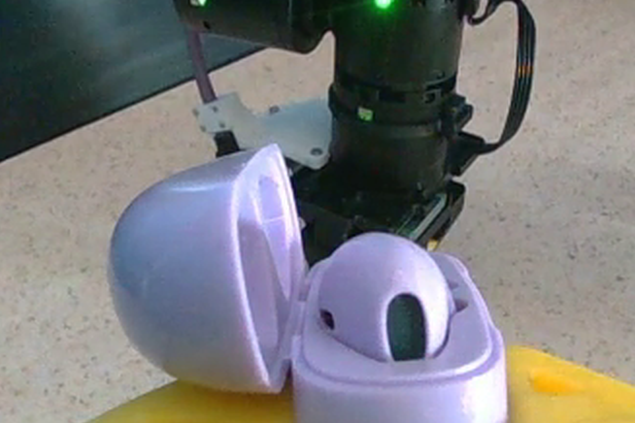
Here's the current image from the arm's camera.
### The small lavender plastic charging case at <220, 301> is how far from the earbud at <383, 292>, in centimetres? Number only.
1.4

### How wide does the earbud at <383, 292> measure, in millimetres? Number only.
12

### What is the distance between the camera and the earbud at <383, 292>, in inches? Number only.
2.6

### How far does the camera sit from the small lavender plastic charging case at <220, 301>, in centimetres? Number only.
6.2

